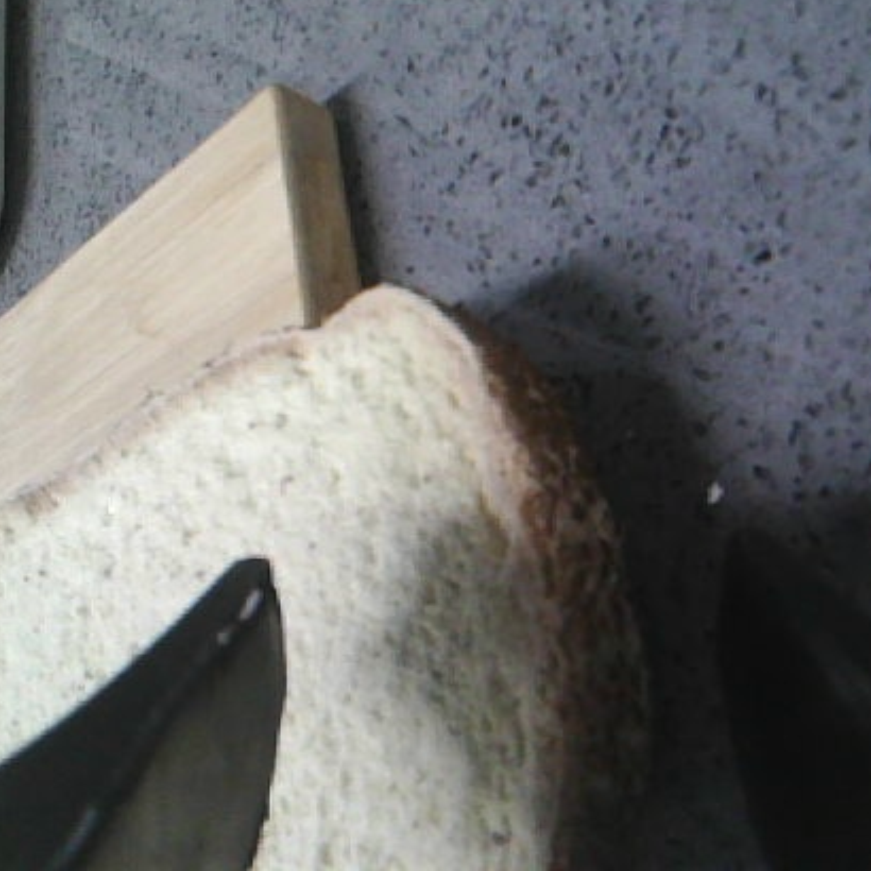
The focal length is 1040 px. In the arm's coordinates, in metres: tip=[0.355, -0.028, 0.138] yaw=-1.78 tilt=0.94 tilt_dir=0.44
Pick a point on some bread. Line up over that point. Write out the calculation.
Bread: at (379, 451)
Going straight down, the gripper lands at: (555, 627)
Gap right in the image ≈ -0.028 m
Gap up in the image ≈ 0.026 m
Image right, in the arm's axes = (cos(yaw), sin(yaw)) = (cos(-1.78), sin(-1.78)) = (-0.208, -0.978)
Image up, in the arm's axes = (-sin(yaw), cos(yaw)) = (0.978, -0.208)
Move = gap right × image right + gap up × image up = -0.028 × (-0.208, -0.978) + 0.026 × (0.978, -0.208) = (0.031, 0.022) m
Target = tip + move = (0.355, -0.028) + (0.031, 0.022) = (0.386, -0.006) m
Length of the move = √(0.031² + 0.022²) = 0.038 m
Lined up before moving (within 0.02 m)? 0.038 ≥ 0.02, so no
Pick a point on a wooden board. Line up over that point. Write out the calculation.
Wooden board: at (232, 249)
Going straight down, the gripper lands at: (555, 627)
Gap right in the image ≈ -0.090 m
Gap up in the image ≈ 0.081 m
Image right, in the arm's axes = (cos(yaw), sin(yaw)) = (cos(-1.78), sin(-1.78)) = (-0.208, -0.978)
Image up, in the arm's axes = (-sin(yaw), cos(yaw)) = (0.978, -0.208)
Move = gap right × image right + gap up × image up = -0.090 × (-0.208, -0.978) + 0.081 × (0.978, -0.208) = (0.098, 0.071) m
Target = tip + move = (0.355, -0.028) + (0.098, 0.071) = (0.453, 0.043) m
Length of the move = √(0.098² + 0.071²) = 0.121 m
Lined up before moving (within 0.02 m)? 0.121 ≥ 0.02, so no
